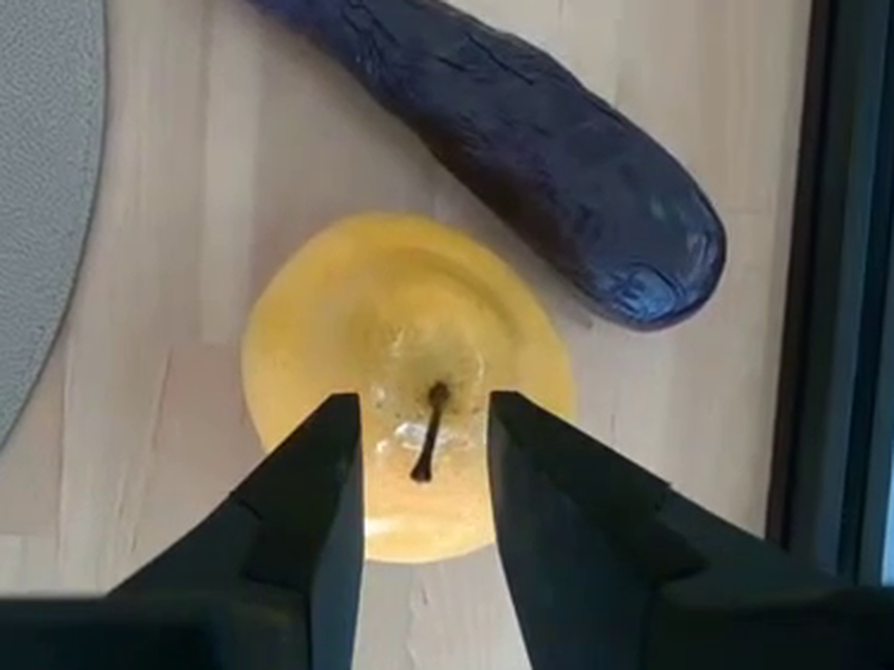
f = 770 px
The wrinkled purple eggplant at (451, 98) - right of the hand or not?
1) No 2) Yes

2

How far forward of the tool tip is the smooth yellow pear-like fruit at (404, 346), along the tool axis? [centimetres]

2.0 centimetres

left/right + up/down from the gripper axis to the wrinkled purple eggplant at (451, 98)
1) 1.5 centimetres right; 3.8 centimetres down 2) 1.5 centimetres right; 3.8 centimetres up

2

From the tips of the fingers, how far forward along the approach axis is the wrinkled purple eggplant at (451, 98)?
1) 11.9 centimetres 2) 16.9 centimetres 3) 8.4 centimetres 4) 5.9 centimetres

3

